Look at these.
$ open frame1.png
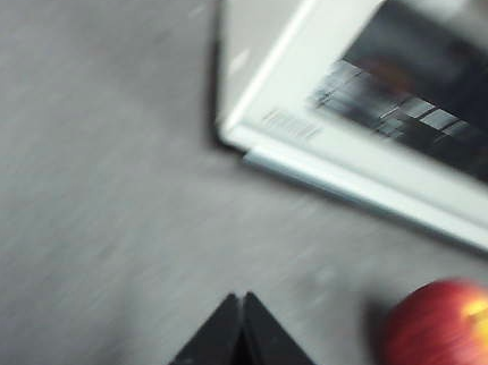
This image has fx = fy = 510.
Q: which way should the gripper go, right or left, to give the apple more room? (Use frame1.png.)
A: left
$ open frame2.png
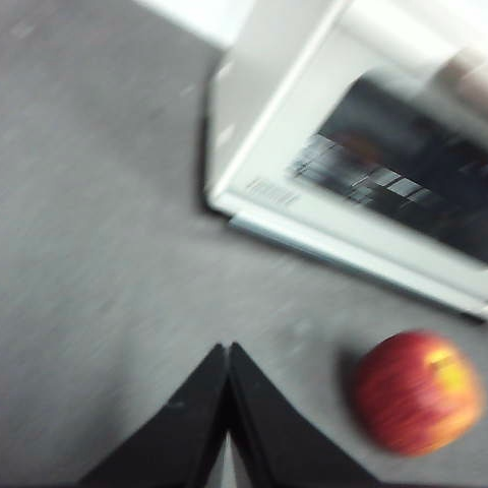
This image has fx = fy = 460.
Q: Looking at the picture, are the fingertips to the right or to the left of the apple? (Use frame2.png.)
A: left
